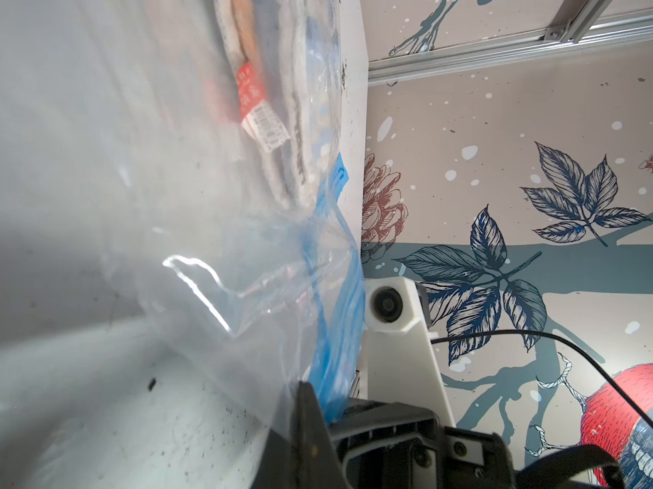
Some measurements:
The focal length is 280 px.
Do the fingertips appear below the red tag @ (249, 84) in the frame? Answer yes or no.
yes
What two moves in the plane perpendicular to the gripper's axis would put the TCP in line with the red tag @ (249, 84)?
21 millimeters to the left, 90 millimeters up
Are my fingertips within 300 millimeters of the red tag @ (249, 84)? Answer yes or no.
yes
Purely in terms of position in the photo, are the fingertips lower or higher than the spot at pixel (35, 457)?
higher
